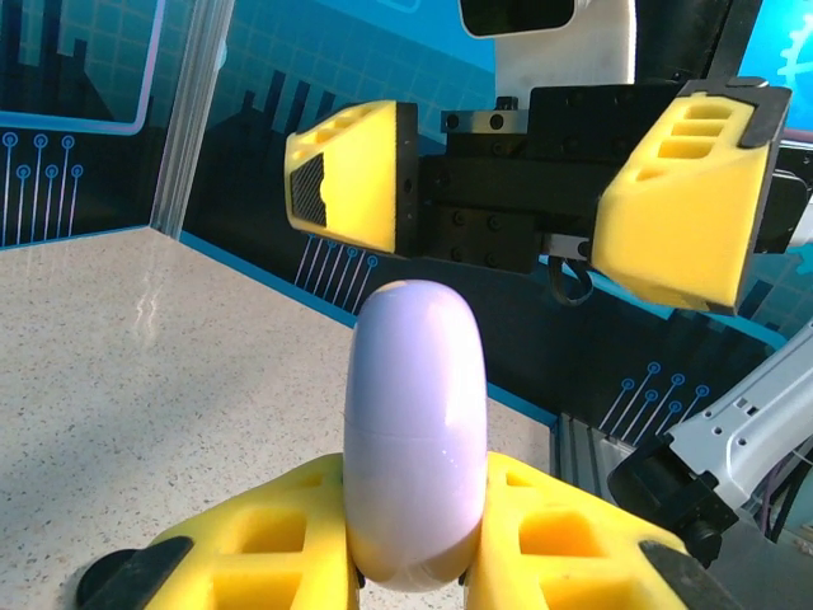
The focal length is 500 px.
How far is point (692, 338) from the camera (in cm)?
68.5
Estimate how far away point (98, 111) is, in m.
0.653
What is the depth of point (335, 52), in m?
0.713
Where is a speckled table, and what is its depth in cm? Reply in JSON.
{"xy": [127, 381], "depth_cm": 46.8}
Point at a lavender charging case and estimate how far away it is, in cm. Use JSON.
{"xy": [416, 420], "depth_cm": 6.2}
